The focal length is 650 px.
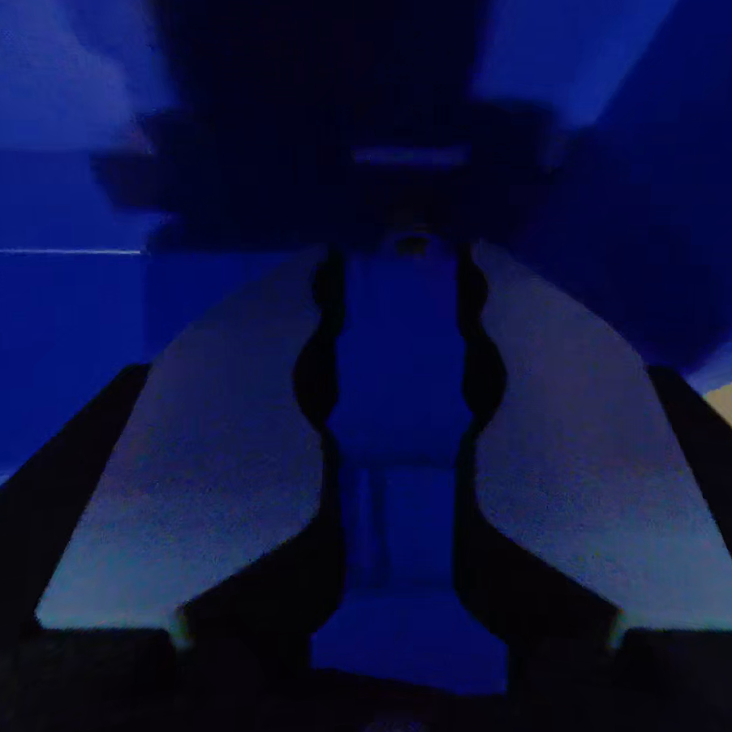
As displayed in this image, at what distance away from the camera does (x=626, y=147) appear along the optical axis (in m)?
0.106

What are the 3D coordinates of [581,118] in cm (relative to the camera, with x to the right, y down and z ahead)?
(4.0, -4.5, 11.3)

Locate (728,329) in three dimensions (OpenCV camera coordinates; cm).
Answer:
(5.2, -0.6, 9.0)

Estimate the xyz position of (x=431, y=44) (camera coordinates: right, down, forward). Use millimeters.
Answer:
(10, -49, 95)

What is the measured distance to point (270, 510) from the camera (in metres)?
0.076

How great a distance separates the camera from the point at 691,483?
0.078 metres

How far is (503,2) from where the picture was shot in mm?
88

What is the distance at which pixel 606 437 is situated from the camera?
8.4cm

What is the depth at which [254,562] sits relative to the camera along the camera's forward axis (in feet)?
0.230

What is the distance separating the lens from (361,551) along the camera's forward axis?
0.140m

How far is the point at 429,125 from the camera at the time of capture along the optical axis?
4.43 inches

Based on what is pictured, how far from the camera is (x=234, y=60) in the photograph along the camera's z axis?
97 mm

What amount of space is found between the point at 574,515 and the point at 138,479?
0.167ft
